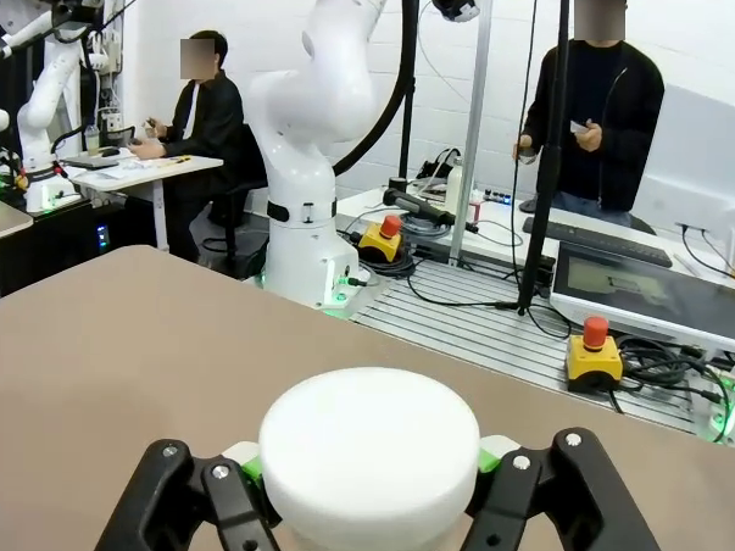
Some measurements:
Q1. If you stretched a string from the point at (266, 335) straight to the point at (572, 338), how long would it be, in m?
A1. 0.458 metres

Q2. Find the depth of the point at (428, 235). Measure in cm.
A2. 101.8 centimetres

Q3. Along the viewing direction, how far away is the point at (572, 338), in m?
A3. 0.624 metres

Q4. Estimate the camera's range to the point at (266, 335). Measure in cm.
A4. 44.2 centimetres

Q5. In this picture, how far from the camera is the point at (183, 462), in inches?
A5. 4.2 inches

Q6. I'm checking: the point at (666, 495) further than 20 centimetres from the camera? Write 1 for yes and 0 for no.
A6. 1

